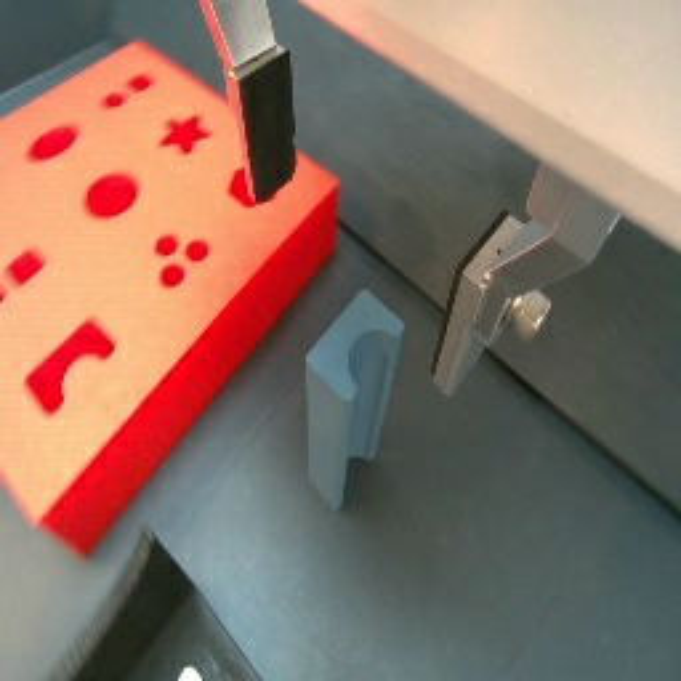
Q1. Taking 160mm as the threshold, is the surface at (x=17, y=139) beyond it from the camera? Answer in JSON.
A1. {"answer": true}

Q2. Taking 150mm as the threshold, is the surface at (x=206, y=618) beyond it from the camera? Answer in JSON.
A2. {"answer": true}

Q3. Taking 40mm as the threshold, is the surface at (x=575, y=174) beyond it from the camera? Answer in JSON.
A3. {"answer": true}

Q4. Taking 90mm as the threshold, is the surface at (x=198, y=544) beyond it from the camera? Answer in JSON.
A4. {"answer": true}

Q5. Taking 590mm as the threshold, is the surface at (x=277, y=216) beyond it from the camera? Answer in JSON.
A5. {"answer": false}

